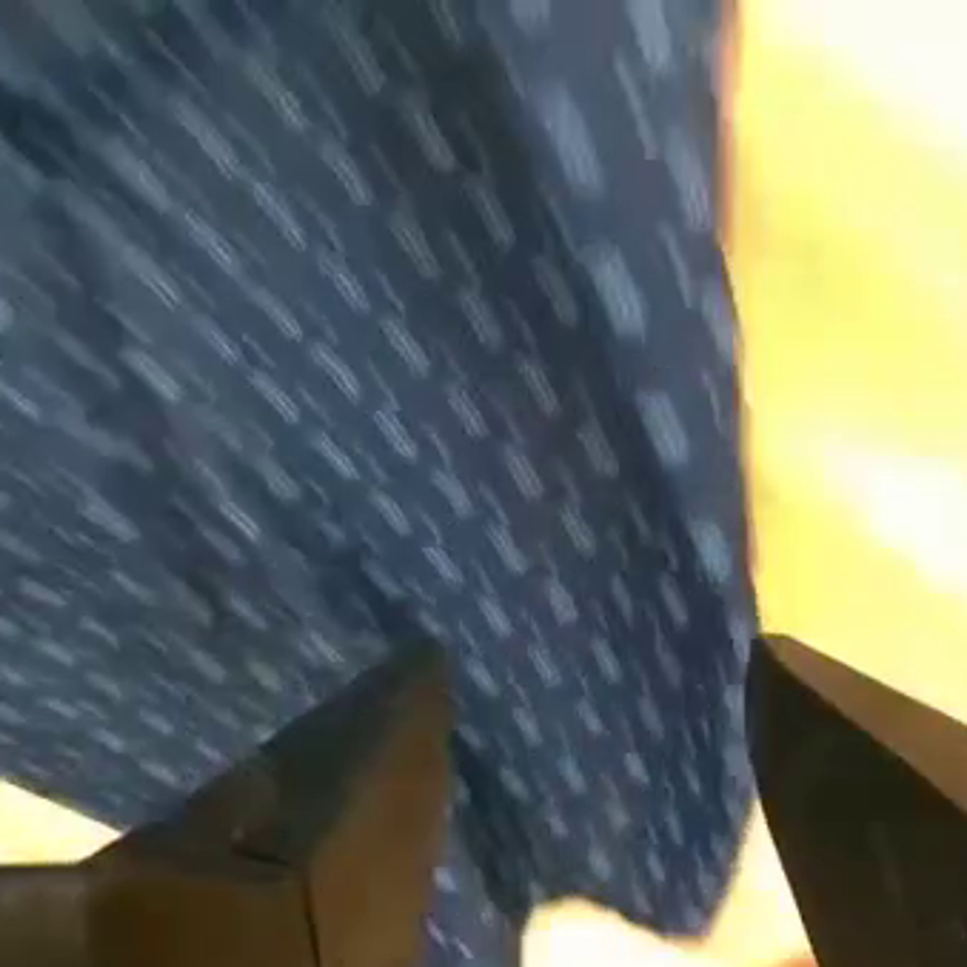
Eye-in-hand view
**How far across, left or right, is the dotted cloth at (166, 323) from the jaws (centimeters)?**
It comes to 7.6 cm to the left.

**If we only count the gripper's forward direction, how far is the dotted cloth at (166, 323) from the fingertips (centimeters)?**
The dotted cloth at (166, 323) is 7.8 cm ahead.

